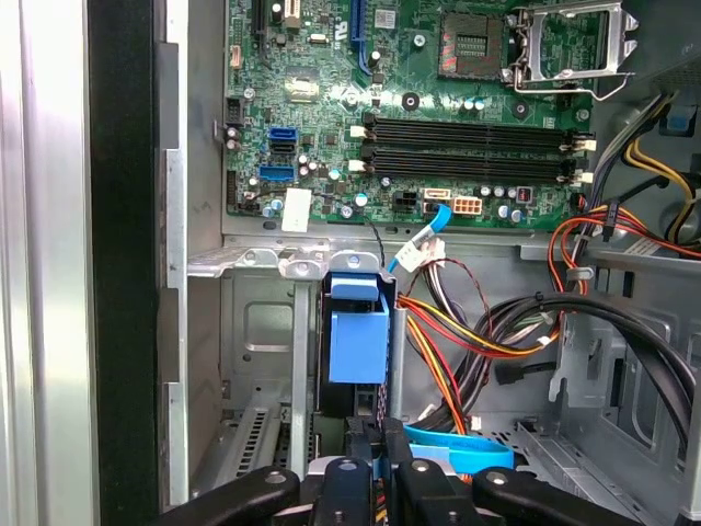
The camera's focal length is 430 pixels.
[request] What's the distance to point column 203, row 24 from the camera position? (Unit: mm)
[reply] 237 mm.
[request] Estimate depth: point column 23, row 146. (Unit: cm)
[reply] 12.7 cm.
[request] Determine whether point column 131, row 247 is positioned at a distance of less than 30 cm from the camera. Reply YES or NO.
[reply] YES.
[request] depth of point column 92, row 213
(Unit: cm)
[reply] 13.3 cm.
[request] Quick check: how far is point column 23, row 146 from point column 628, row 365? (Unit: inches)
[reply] 14.8 in.
